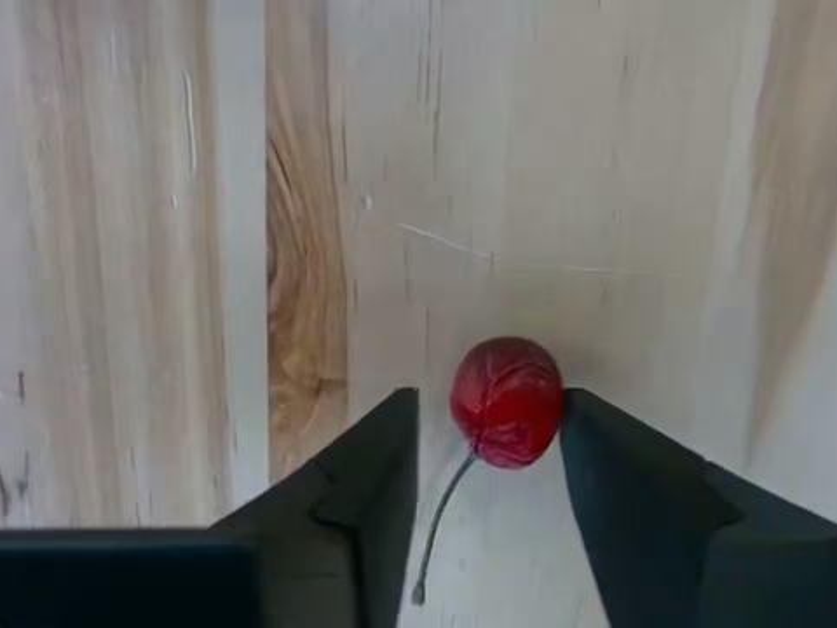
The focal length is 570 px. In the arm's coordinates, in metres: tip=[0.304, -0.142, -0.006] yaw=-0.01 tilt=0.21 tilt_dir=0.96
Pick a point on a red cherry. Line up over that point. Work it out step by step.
Red cherry: at (508, 400)
Going straight down, the gripper lands at: (501, 416)
Error right in the image ≈ -0.001 m
Error up in the image ≈ 0.006 m
Image right, in the arm's axes = (cos(yaw), sin(yaw)) = (cos(-0.01), sin(-0.01)) = (1.000, -0.010)
Image up, in the arm's axes = (-sin(yaw), cos(yaw)) = (0.010, 1.000)
Move = error right * image right + error up * image up = -0.001 * (1.000, -0.010) + 0.006 * (0.010, 1.000) = (-0.001, 0.006) m
Target = tip + move = (0.304, -0.142) + (-0.001, 0.006) = (0.303, -0.136) m
Distance to move = sqrt((-0.001)^2 + 0.006^2) = 0.006 m
Lined up to begin with (within 0.02 m)? 0.006 < 0.02, so yes
